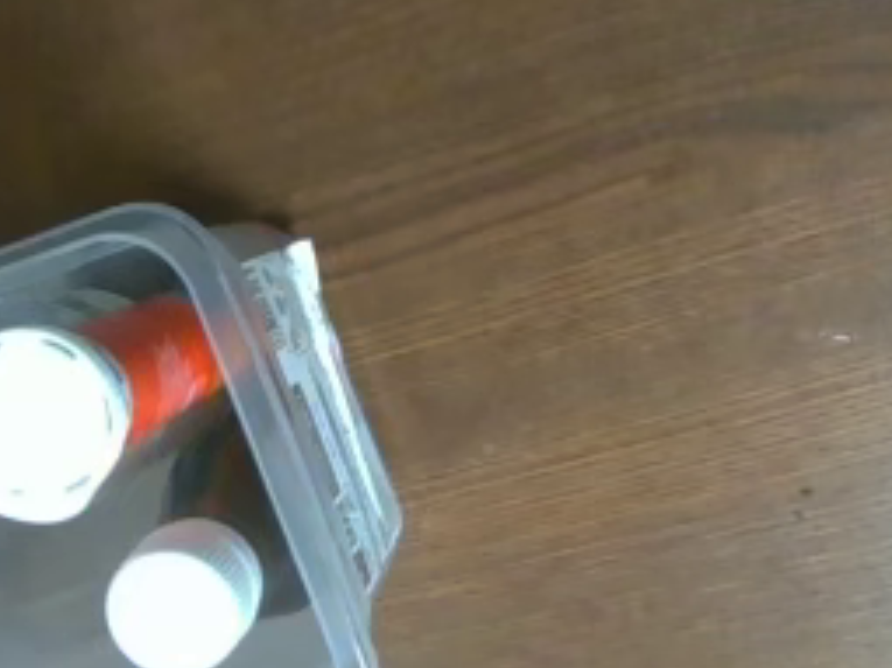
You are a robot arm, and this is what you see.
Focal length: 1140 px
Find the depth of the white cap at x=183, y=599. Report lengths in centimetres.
24.2 centimetres.

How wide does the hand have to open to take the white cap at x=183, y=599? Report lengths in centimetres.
3.5 centimetres.

